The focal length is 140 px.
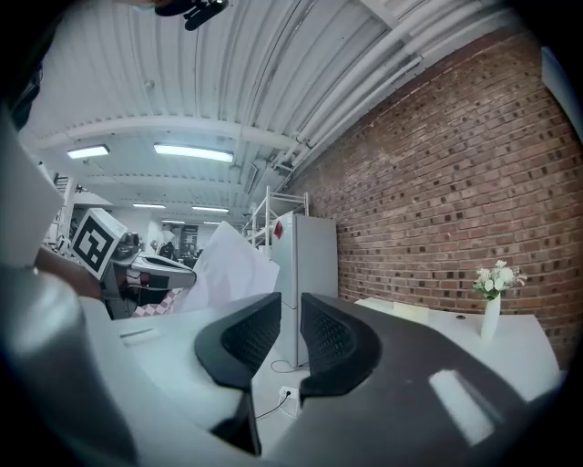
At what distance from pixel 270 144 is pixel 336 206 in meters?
1.360

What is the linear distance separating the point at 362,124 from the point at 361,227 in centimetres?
112.3

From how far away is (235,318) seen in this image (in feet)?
0.213

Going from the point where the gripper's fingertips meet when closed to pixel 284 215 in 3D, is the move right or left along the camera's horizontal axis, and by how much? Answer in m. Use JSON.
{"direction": "left", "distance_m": 0.055}

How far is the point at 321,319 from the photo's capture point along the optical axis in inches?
3.18

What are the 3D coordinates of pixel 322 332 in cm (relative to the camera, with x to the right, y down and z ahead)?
(2.1, 6.9, 7.8)

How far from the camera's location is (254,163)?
2317 mm

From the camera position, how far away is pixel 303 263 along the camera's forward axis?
1.201 metres

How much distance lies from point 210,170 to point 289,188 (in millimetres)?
1869

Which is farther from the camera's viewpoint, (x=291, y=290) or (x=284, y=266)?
(x=284, y=266)

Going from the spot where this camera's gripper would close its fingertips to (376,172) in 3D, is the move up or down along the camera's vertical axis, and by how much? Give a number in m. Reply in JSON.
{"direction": "up", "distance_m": 0.569}

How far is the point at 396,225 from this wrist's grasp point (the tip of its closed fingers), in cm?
116.4

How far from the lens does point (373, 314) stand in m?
0.069

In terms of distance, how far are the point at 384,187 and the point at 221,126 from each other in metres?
2.091

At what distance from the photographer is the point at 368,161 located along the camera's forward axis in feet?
3.758

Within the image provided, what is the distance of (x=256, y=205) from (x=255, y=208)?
142 mm

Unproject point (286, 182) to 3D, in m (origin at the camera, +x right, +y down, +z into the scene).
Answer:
(-0.092, -0.950, 2.689)

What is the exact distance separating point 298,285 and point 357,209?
92.3 centimetres

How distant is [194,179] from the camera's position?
9.869ft

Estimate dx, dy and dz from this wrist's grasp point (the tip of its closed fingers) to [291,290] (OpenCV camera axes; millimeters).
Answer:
(7, 476, 1034)

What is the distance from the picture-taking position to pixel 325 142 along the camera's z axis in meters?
1.647

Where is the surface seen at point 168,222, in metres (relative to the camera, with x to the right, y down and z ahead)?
(-4.400, -0.278, 3.948)

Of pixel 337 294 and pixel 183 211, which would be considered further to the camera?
pixel 183 211

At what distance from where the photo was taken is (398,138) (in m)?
0.847

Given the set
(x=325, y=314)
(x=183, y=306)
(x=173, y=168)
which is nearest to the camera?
(x=325, y=314)

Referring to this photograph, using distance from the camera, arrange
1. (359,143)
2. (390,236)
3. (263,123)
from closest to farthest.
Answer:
(390,236), (359,143), (263,123)
